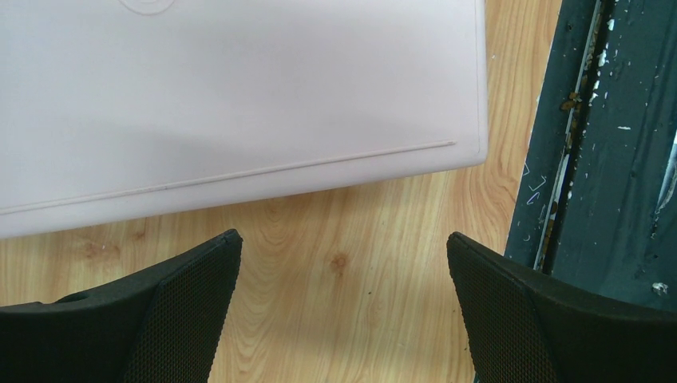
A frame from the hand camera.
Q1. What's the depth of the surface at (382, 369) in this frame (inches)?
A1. 9.9in

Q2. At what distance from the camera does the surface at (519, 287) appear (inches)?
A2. 3.5in

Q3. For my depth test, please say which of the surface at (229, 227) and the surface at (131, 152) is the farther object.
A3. The surface at (229, 227)

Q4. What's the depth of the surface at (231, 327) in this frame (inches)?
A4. 9.7in

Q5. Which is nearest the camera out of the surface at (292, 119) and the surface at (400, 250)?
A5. The surface at (292, 119)

